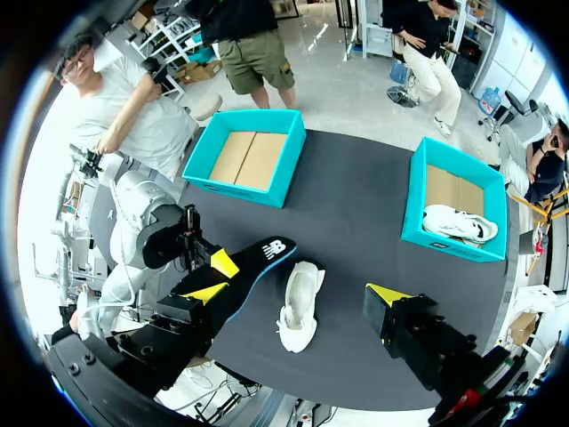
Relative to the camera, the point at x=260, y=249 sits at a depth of 30.6 cm.
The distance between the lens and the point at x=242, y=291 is 21.9 cm.
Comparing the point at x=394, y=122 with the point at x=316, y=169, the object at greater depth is the point at x=394, y=122.
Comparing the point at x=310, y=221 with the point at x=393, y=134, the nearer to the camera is the point at x=310, y=221.
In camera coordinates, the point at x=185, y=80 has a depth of 237.6 cm.
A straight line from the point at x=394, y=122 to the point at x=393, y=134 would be 17.1 cm long.
